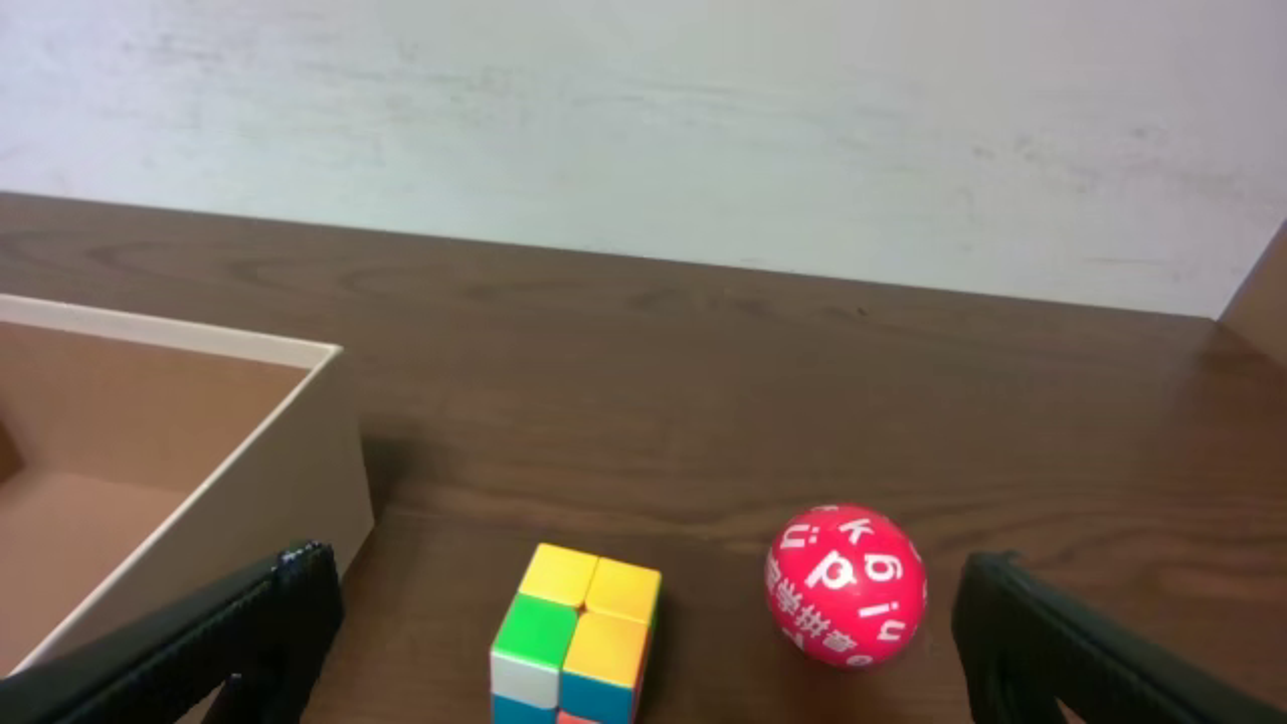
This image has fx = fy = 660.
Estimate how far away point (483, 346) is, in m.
0.458
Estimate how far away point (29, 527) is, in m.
0.290
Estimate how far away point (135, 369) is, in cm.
27.0
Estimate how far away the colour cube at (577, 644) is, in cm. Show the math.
Physical size ≈ 4.9 cm
Opposite edges: (502, 629), (645, 659)
Size in the image = sqrt((645 - 502)^2 + (659 - 629)^2) = 146 px
Depth = focal length * physical size / size in the image = 660 * 4.9 / 146 = 22.2 cm
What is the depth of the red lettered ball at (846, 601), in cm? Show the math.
Physical size ≈ 6.0 cm
Opposite edges: (846, 505), (846, 666)
Size in the image = 666 - 505 = 161 px
Depth = focal length * physical size / size in the image = 660 * 6.0 / 161 = 24.6 cm
